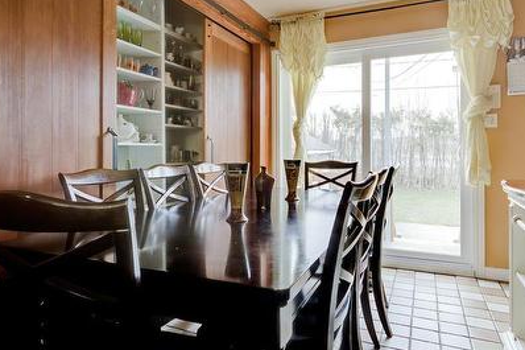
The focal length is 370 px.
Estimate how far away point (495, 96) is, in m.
3.15
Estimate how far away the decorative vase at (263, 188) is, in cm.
196.3
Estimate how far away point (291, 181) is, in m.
2.22
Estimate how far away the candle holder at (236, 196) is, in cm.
166.1
